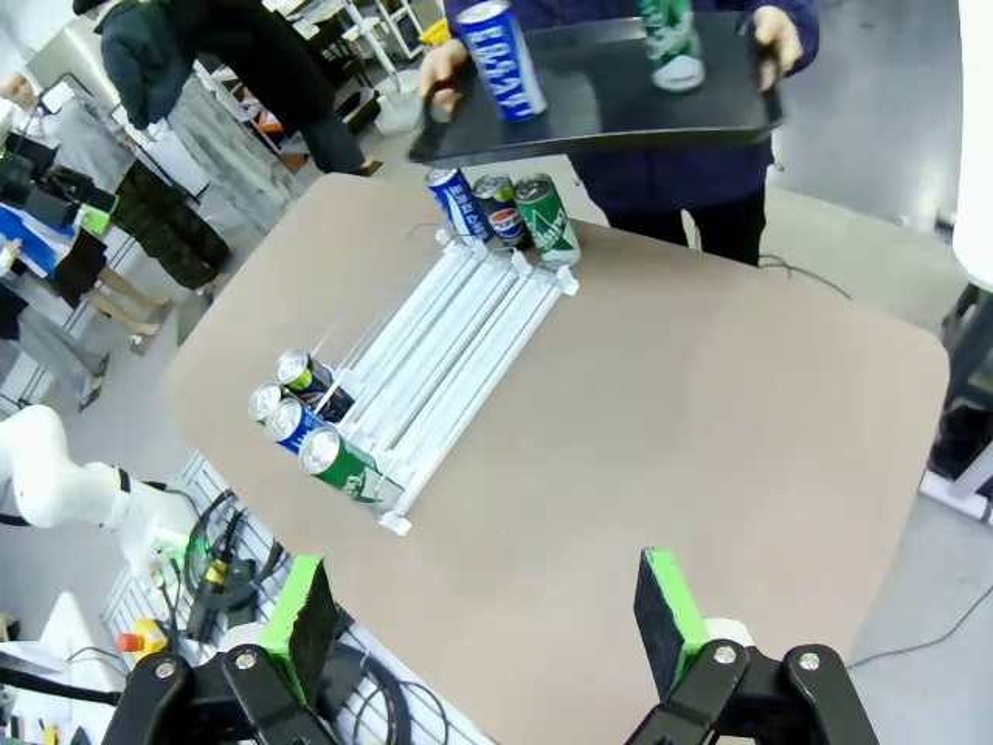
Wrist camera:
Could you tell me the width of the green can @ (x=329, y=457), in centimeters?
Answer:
5 cm
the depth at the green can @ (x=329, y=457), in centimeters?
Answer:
55 cm
